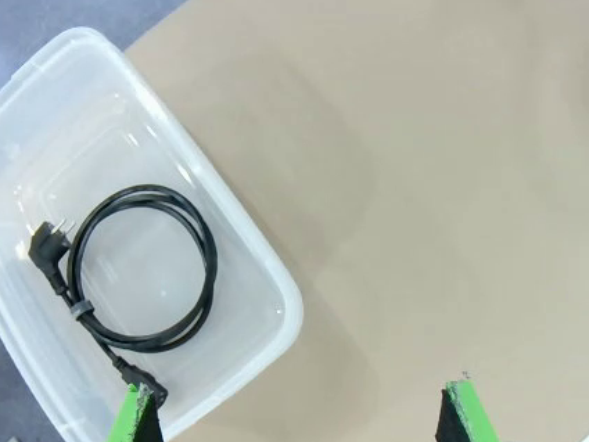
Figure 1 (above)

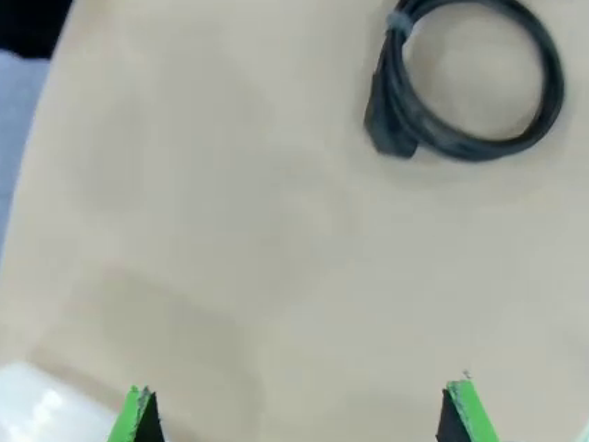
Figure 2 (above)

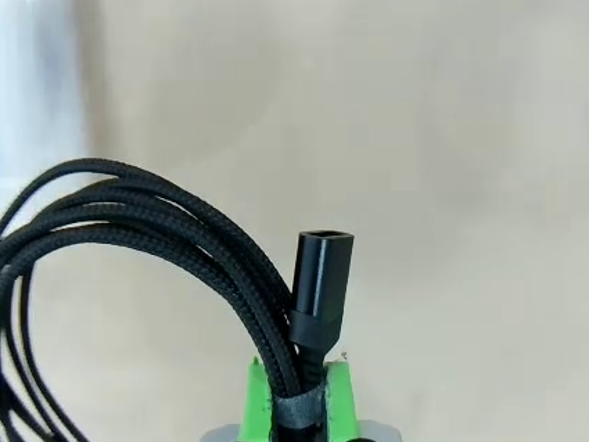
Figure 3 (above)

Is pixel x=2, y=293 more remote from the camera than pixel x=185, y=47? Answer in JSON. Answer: {"result": false}
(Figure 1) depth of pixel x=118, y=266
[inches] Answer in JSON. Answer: {"result_in": 17.8}
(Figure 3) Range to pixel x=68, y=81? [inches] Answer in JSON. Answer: {"result_in": 12.9}
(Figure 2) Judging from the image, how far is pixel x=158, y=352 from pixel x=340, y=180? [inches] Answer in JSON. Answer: {"result_in": 9.0}
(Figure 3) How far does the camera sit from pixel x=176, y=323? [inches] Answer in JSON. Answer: {"result_in": 13.5}
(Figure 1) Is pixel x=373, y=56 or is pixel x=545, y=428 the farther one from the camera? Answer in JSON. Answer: {"result": "pixel x=373, y=56"}
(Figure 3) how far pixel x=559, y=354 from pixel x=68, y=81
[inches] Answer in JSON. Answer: {"result_in": 15.2}
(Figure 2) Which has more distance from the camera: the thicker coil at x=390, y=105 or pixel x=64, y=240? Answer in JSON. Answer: {"result": "pixel x=64, y=240"}
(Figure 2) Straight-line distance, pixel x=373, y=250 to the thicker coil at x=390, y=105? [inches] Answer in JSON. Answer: {"result_in": 4.5}
